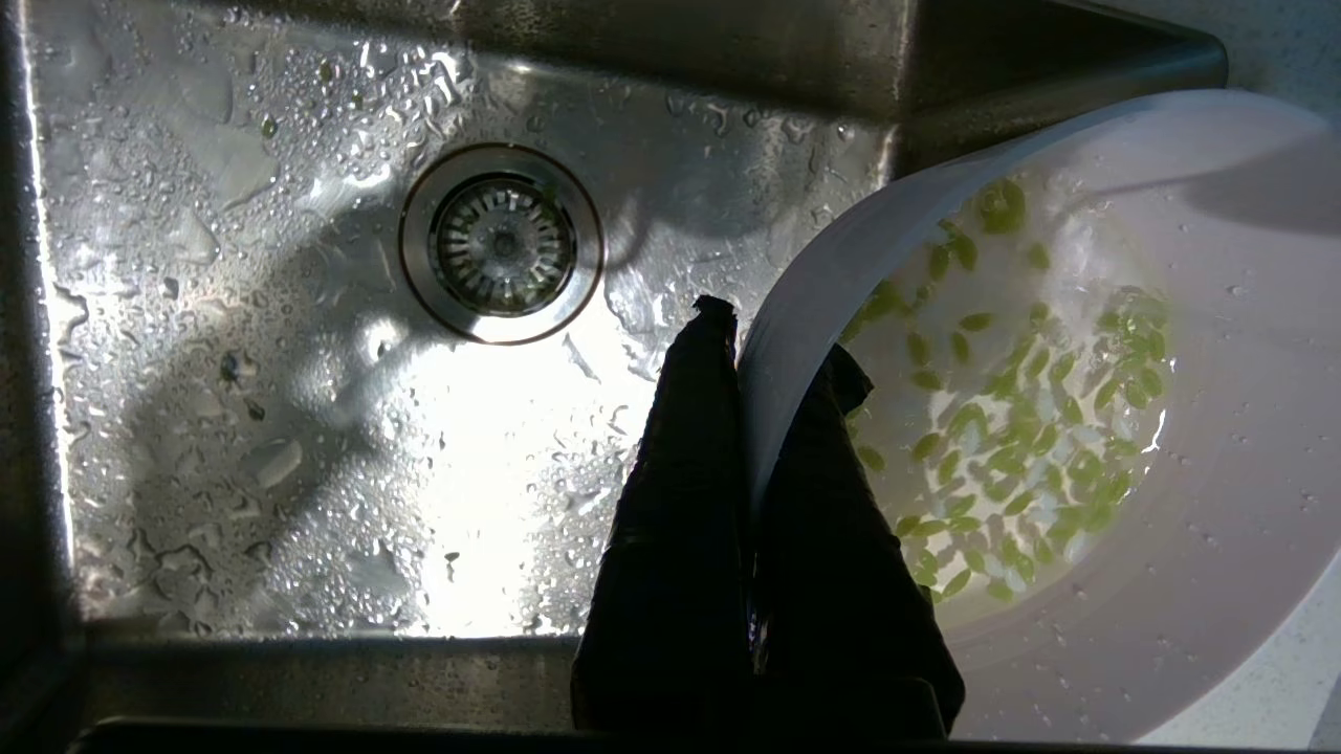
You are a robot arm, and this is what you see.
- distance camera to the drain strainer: 40 centimeters
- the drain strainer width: 11 centimeters
